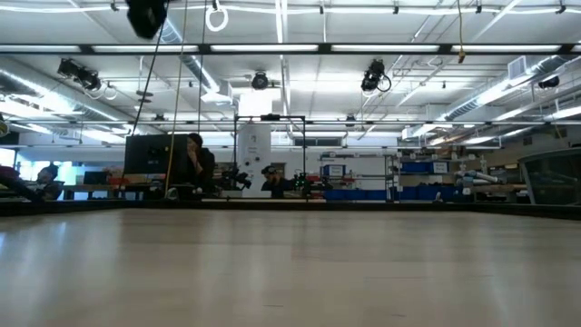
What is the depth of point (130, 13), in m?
0.412
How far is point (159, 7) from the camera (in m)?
0.455
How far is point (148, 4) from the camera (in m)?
0.386
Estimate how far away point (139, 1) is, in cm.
38.0
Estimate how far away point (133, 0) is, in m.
0.392
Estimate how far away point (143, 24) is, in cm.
41.8
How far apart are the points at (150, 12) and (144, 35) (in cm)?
3.4
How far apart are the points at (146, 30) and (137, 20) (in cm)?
1.8
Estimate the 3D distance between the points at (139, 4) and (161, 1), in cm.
2.9
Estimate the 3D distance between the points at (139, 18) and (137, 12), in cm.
1.8
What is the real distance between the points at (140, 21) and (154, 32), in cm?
3.4
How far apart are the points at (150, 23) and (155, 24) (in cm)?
0.9
